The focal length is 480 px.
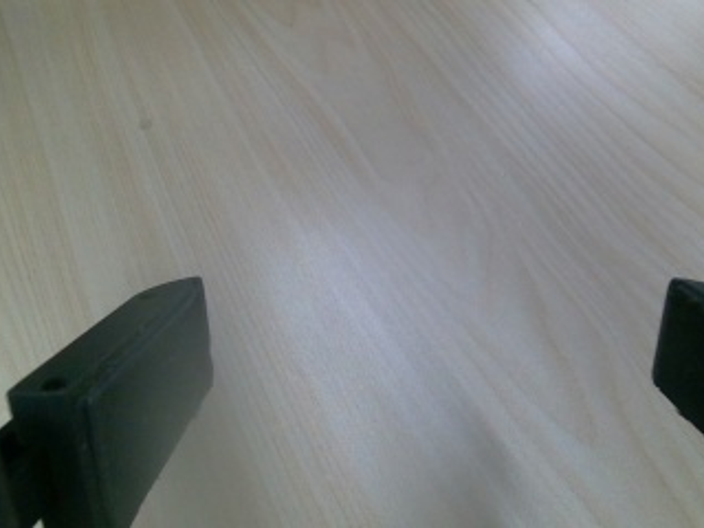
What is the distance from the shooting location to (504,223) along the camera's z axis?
19.5 centimetres

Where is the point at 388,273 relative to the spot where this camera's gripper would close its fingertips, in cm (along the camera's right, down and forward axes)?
(-0.3, -0.3, 7.3)

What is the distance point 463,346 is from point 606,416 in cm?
5.4

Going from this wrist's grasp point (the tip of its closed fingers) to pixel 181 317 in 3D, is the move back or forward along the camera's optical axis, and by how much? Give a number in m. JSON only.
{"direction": "back", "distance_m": 0.038}

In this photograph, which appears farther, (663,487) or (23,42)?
(23,42)

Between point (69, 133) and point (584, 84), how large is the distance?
0.804ft

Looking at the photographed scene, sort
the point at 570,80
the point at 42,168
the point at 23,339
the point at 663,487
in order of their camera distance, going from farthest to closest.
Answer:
the point at 570,80 > the point at 42,168 > the point at 23,339 > the point at 663,487

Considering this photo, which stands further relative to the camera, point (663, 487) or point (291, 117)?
point (291, 117)

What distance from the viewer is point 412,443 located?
0.155 metres

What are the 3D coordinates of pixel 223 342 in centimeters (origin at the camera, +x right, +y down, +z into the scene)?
(-4.5, 2.8, 17.3)

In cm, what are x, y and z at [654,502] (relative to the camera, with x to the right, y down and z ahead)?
(9.6, 7.6, 14.4)

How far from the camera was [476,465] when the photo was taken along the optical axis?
0.151 m

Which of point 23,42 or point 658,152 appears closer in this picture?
point 658,152

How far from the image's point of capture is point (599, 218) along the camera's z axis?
0.195 metres

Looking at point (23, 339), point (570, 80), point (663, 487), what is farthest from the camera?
point (570, 80)

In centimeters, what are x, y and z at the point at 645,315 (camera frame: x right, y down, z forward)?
(11.2, 2.0, 17.4)

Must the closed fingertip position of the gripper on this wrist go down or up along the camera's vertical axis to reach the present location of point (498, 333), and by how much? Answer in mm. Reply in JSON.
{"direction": "down", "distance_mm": 19}

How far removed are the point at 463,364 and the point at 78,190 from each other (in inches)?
6.69

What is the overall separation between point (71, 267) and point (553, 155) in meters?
0.205

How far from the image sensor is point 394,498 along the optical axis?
5.81 inches

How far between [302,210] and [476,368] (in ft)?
0.306

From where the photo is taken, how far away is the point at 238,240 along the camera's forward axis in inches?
7.59

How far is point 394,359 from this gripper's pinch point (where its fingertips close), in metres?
0.063

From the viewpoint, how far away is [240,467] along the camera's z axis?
0.153 meters

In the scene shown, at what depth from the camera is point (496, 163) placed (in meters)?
0.210

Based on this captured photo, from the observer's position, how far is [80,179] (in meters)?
0.208

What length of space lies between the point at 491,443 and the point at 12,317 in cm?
17.3
